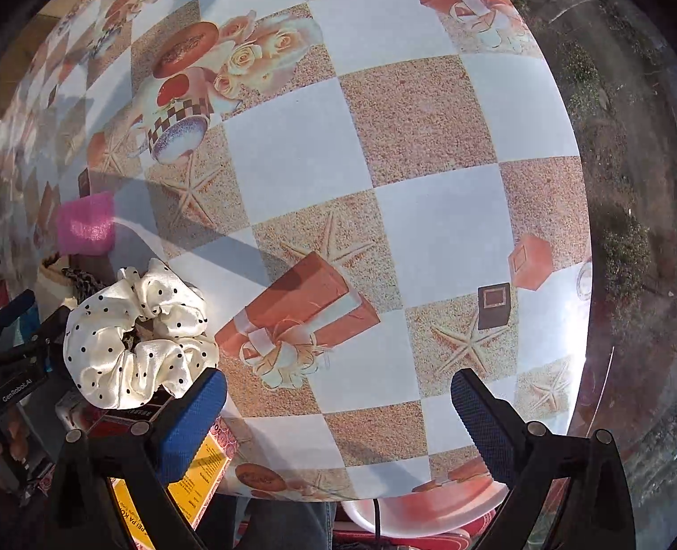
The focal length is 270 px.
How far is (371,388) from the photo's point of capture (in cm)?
15.8

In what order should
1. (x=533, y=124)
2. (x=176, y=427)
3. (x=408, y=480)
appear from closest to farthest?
(x=176, y=427)
(x=533, y=124)
(x=408, y=480)

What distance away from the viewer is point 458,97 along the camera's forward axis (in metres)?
0.11

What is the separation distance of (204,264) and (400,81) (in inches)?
5.81

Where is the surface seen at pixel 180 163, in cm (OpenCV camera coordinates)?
(-9.3, -6.8, 13.4)

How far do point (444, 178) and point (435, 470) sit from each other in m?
0.21

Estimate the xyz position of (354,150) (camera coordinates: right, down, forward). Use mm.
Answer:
(8, -60, 123)

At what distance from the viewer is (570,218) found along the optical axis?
0.11 m

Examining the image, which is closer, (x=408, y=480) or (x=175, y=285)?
(x=175, y=285)

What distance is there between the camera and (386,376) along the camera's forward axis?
0.15 meters

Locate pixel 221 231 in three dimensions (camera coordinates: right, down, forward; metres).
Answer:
(-0.065, -0.025, 0.143)

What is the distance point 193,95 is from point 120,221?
10.2 centimetres

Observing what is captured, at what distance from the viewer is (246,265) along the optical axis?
5.76 inches

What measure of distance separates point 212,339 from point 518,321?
7.48 inches

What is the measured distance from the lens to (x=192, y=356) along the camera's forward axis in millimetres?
144

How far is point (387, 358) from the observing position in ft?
0.49

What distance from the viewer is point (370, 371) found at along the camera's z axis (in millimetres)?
155

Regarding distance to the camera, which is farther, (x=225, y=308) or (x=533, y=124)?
(x=225, y=308)

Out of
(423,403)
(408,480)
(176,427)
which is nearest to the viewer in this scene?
(176,427)

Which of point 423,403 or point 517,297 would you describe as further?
point 423,403

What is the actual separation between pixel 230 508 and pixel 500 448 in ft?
1.40

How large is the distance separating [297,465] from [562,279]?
0.778 ft

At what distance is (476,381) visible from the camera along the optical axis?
89 mm
